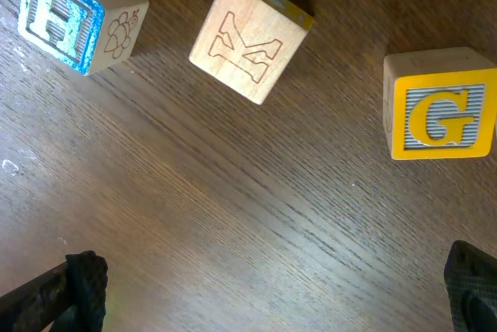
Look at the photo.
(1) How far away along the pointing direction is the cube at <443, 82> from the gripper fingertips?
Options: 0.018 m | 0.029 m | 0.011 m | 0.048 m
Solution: 0.029 m
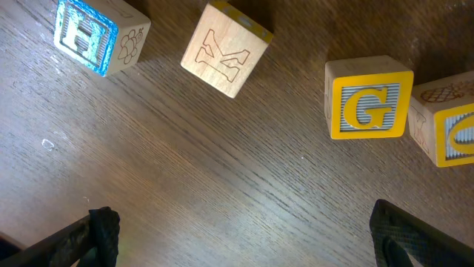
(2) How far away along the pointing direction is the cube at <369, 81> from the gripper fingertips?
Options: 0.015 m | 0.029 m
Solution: 0.029 m
